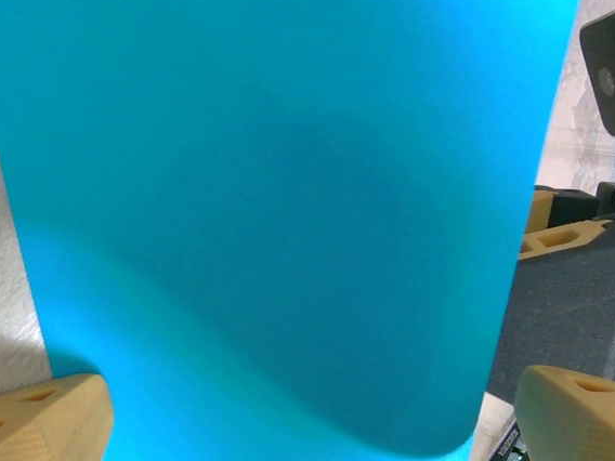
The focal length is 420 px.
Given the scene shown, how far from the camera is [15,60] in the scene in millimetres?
68

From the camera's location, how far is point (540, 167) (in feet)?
0.988

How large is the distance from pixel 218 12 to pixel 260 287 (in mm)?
50

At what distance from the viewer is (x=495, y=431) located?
407 millimetres

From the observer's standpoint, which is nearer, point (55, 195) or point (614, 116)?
point (55, 195)

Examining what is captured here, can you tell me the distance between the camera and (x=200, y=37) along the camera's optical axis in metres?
0.070

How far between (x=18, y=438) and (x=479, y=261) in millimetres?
86

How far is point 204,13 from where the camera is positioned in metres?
0.069

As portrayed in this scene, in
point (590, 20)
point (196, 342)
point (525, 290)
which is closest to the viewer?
point (196, 342)

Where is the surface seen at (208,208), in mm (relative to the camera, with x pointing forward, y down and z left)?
(80, -4, 19)

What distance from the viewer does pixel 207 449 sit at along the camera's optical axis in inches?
4.03

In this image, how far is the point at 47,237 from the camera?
79 mm

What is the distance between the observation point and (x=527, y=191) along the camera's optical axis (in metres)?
0.077

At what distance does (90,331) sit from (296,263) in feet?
0.151

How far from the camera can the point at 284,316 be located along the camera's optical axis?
0.286ft

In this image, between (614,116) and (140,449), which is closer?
(140,449)

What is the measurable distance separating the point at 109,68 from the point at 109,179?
0.019 meters

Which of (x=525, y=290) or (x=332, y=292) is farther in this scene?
(x=525, y=290)

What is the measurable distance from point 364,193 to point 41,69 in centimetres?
5.9

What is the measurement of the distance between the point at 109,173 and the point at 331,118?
0.137 feet

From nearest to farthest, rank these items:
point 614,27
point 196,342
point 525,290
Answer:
point 196,342, point 525,290, point 614,27

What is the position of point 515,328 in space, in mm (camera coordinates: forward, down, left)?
(113, 26, -56)

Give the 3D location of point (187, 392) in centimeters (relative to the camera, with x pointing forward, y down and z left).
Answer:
(9.4, 3.7, 2.7)
